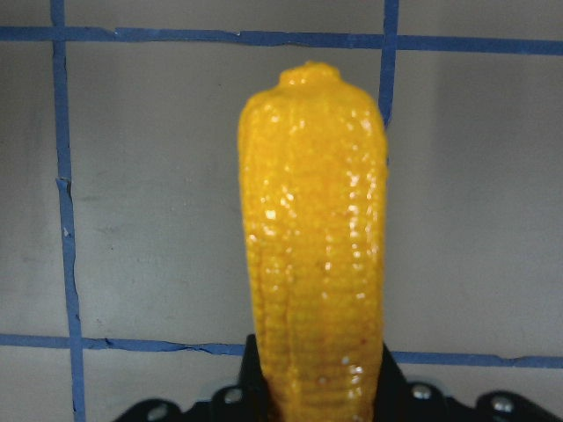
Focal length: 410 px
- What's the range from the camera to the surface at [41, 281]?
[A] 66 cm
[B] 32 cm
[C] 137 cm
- [B]
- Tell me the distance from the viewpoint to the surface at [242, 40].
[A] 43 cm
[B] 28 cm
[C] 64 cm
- [B]
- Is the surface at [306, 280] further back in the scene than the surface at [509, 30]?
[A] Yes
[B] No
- [B]
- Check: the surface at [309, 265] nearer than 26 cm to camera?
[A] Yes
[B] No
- [A]
